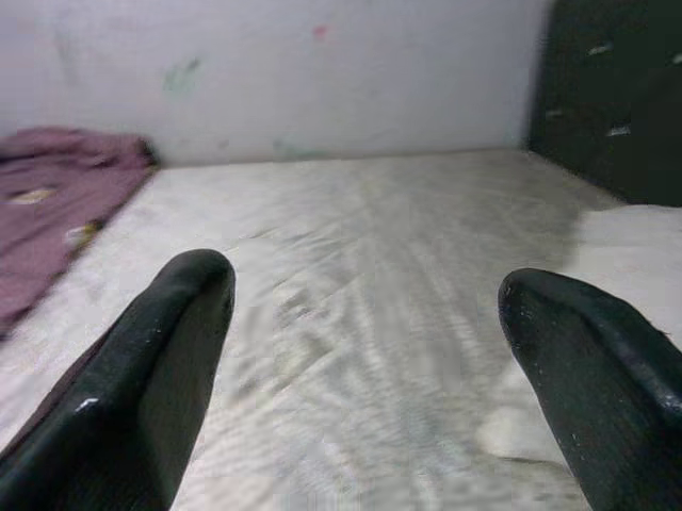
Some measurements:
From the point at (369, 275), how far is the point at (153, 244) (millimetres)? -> 483
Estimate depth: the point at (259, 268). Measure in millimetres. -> 846
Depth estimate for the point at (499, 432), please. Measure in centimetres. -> 49.5
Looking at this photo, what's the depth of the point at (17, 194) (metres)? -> 1.129
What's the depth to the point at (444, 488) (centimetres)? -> 45.7
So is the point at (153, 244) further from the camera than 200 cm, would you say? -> No
